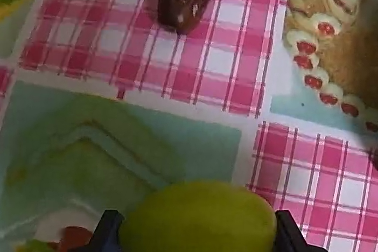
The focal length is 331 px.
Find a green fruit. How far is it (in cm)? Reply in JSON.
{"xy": [195, 250], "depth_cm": 9.4}
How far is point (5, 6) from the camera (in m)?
0.157
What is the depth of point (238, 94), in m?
0.142
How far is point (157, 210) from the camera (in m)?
0.101
